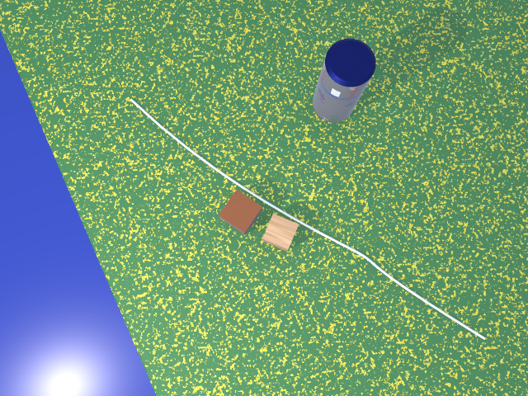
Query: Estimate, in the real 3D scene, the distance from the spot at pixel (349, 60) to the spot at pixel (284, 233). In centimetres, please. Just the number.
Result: 20.8
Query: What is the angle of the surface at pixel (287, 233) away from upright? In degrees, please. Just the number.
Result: 90
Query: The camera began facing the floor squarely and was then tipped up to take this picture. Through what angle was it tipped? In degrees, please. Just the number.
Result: 9
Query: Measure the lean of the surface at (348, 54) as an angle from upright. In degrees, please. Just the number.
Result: 90
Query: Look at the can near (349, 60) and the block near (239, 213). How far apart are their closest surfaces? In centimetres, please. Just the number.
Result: 13.9
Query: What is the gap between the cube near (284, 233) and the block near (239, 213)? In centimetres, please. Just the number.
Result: 1.5
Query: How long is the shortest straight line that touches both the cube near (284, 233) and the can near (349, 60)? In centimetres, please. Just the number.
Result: 13.8
